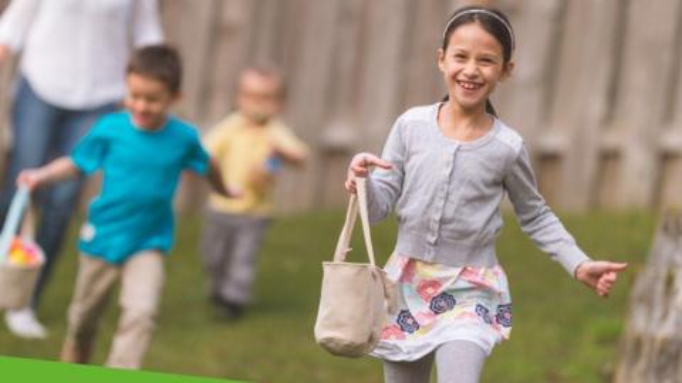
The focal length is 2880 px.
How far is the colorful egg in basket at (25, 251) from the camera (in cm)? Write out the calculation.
Opposite edges: (7, 255), (44, 255)
Real size ≈ 13.7 cm
Apparent size = 44 − 7 = 37 px
Depth = focal length × real size / apparent size = 2880 × 13.7 / 37 = 1066.4 cm
